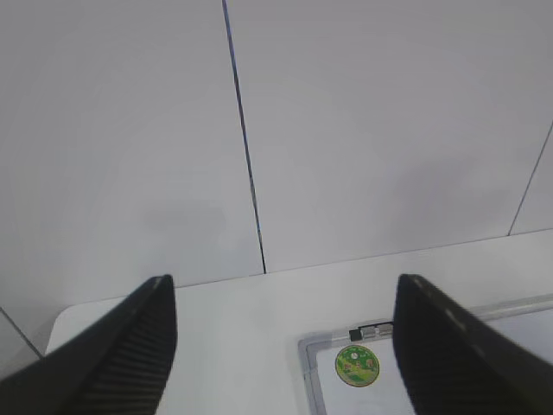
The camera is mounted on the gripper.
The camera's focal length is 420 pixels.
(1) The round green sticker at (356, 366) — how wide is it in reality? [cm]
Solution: 5.5 cm
